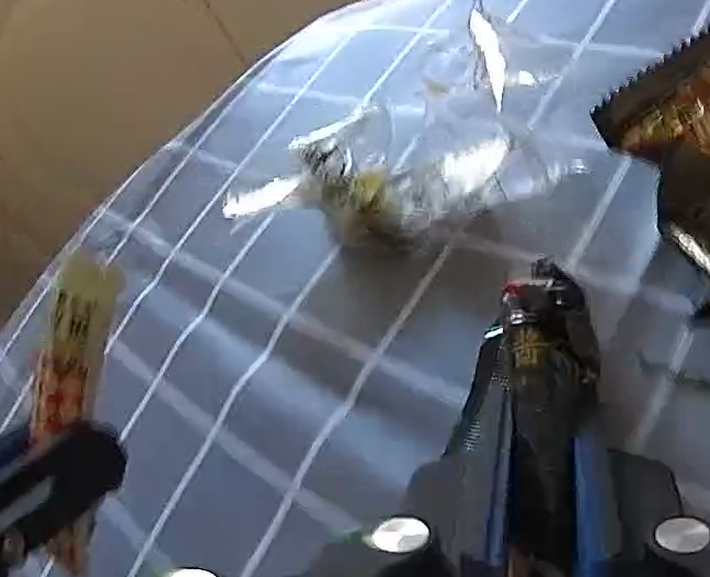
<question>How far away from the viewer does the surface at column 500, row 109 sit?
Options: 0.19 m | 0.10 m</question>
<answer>0.19 m</answer>
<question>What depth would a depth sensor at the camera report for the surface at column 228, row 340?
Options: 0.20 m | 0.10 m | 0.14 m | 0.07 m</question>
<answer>0.20 m</answer>
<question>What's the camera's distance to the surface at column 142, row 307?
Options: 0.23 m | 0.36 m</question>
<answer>0.23 m</answer>
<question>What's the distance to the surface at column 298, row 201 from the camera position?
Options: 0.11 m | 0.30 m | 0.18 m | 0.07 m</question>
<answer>0.18 m</answer>
